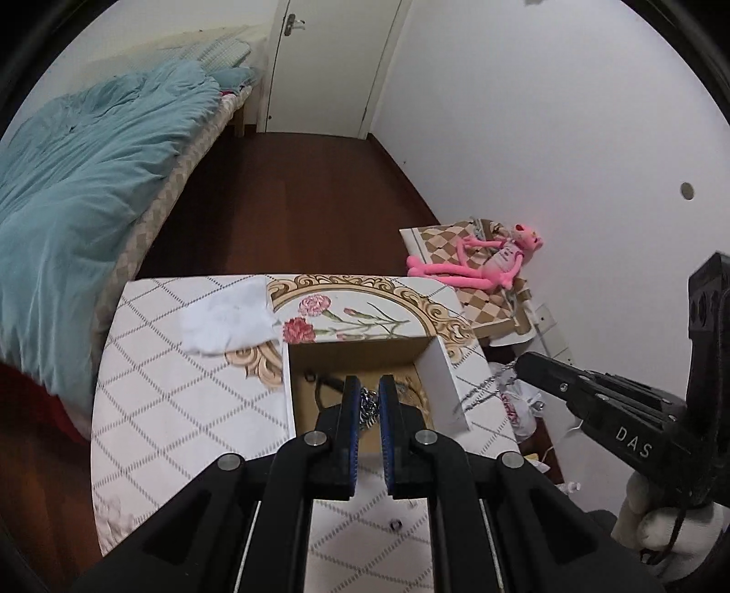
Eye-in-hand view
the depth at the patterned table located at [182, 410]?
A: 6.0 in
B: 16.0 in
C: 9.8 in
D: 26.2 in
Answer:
C
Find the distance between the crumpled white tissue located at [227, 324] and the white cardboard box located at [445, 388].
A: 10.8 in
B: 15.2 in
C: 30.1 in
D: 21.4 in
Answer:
A
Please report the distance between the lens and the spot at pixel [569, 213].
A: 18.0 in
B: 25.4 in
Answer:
B
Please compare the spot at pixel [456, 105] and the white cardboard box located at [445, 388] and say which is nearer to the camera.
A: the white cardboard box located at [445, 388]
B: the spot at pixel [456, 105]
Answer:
A
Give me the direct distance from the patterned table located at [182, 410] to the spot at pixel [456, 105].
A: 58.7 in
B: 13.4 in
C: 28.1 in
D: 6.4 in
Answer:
A
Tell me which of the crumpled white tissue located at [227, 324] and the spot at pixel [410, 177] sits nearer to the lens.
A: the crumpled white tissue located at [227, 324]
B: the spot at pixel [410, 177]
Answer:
A
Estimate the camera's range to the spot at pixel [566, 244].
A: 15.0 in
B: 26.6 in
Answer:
B
